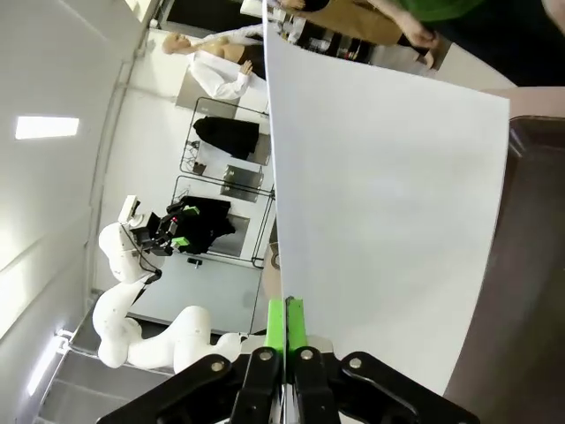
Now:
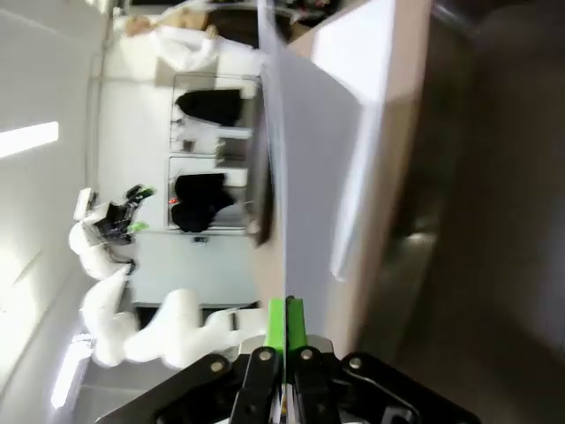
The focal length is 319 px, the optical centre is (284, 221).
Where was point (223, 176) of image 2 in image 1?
[229, 204]
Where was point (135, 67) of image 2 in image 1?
[161, 82]
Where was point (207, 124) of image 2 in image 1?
[221, 151]
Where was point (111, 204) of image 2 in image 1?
[153, 215]
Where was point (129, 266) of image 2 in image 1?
[151, 275]
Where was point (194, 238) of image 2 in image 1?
[189, 259]
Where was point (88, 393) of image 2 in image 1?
[61, 388]
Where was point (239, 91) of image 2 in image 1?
[259, 125]
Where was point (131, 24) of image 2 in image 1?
[172, 41]
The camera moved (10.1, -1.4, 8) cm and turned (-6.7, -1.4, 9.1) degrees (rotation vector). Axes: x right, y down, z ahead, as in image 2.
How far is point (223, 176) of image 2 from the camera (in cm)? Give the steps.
Match in image 1: (229, 204)
Lens distortion: small
With the camera's turn undone = (229, 204) rotated by (6.7, 1.4, -9.1) degrees = (231, 175)
Shift in x = 231 − 223 = 8 px, too small to triangulate
Estimated depth ≈ 470.3 cm
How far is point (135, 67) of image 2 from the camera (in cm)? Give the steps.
Match in image 1: (161, 82)
Lens distortion: too large to triangulate
Estimated depth ≈ 386.7 cm
